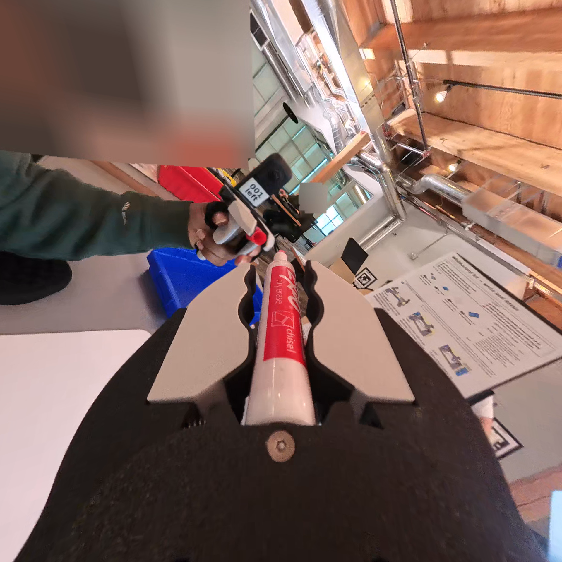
<question>Say whether the spot at 31,528 is located less than 50 centimetres from the camera that shot this. Answer in JSON.</question>
<answer>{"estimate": true}</answer>
<question>Say whether the spot at 520,241 is located less than 200 centimetres from the camera that shot this. Answer in JSON.</question>
<answer>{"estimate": false}</answer>
<question>Say whether the spot at 526,285 is located less than 600 centimetres from the camera that shot this. Answer in JSON.</question>
<answer>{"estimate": true}</answer>
<question>Say whether the spot at 31,284 is located less than 72 centimetres from the camera that shot this. Answer in JSON.</question>
<answer>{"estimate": true}</answer>
<question>Say whether the spot at 326,76 is located less than 300 centimetres from the camera that shot this. Answer in JSON.</question>
<answer>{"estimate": false}</answer>
<question>Say whether the spot at 97,409 is located less than 9 centimetres from the camera that shot this. Answer in JSON.</question>
<answer>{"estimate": true}</answer>
<question>Straight-line distance, the spot at 31,528 to the spot at 520,241? (Unit: cm) No need to be exact. Answer in JSON.</question>
<answer>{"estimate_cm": 389}</answer>
